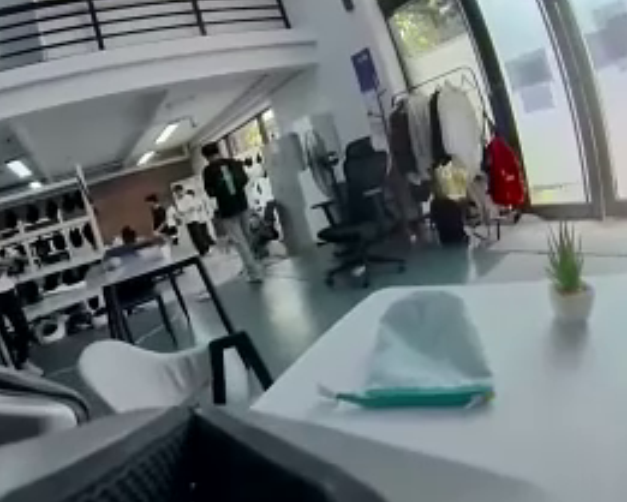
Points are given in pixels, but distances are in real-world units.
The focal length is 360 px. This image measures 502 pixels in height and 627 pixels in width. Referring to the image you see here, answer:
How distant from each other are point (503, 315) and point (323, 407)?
0.312m

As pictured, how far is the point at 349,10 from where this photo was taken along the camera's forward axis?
147.78 inches

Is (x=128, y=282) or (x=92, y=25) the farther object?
(x=92, y=25)

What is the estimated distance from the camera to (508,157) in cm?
311.1

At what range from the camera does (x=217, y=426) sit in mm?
92

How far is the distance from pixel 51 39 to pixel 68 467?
173.03 inches

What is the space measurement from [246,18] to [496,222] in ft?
12.136

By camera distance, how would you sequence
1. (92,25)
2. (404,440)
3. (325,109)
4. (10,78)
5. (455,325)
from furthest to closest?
(325,109) → (92,25) → (10,78) → (455,325) → (404,440)

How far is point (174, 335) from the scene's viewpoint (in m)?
2.596

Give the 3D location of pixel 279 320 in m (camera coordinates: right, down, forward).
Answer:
(-0.242, 0.531, 2.766)

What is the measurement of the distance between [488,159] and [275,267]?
2.522 meters

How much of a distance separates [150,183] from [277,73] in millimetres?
2674

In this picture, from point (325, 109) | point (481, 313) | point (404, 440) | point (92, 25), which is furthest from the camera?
point (325, 109)

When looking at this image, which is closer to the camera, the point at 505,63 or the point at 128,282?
the point at 128,282

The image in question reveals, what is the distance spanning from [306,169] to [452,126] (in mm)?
1983

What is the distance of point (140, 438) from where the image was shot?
0.081 meters

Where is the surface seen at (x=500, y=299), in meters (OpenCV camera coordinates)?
(0.312, 0.080, 0.609)

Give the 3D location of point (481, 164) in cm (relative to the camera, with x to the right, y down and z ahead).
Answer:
(153.3, -73.9, 326.9)

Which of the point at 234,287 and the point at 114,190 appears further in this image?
the point at 114,190

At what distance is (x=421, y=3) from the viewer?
11.275 feet

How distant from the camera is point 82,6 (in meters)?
2.877

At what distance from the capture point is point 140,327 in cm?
301.6

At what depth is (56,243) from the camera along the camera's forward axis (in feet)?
10.388
